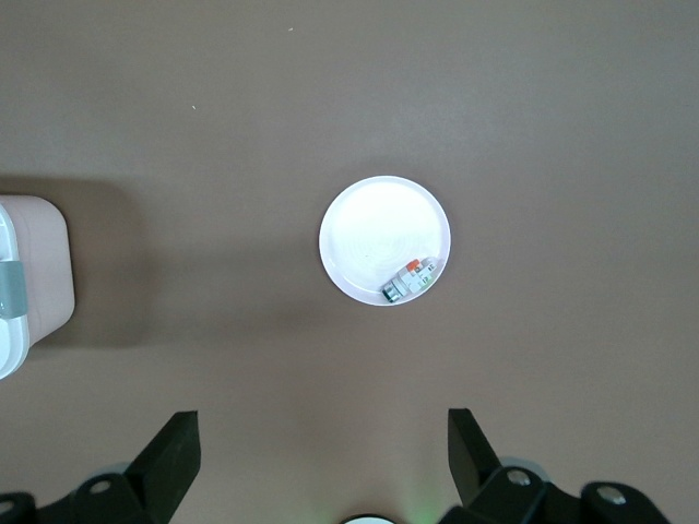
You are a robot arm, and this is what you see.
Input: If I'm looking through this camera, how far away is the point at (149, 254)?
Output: About 619 mm.
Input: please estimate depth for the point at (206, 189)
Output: About 601 mm.
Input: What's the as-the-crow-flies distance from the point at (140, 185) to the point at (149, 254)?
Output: About 101 mm.
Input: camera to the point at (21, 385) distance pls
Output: About 661 mm.
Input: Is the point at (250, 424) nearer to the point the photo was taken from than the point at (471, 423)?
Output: No.
